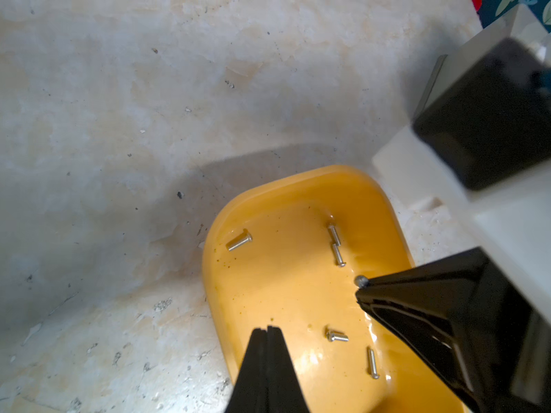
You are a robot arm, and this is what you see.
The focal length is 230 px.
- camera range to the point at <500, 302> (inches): 3.3
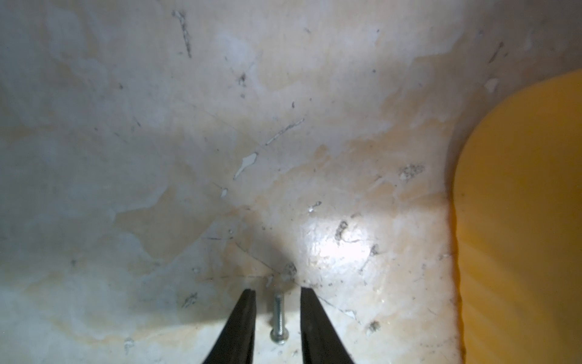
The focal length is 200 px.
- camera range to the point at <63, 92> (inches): 3.2
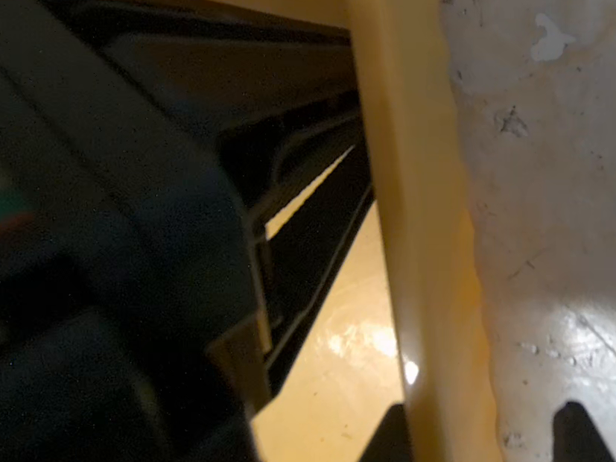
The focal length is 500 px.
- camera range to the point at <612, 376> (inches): 4.9
